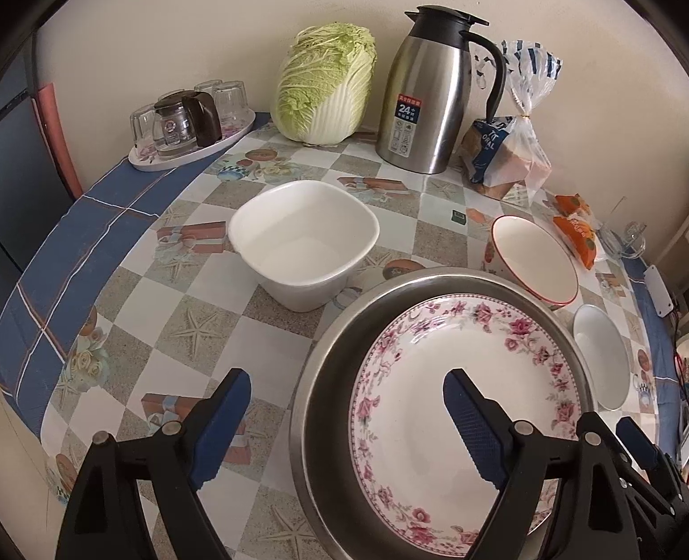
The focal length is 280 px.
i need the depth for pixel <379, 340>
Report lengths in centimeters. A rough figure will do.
16

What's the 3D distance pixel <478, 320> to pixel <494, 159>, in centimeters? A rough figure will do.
27

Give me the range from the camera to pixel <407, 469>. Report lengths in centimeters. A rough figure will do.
14

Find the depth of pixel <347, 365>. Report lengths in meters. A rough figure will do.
0.15

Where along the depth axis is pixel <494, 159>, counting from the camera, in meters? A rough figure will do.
0.32

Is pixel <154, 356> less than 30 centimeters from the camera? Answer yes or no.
Yes.

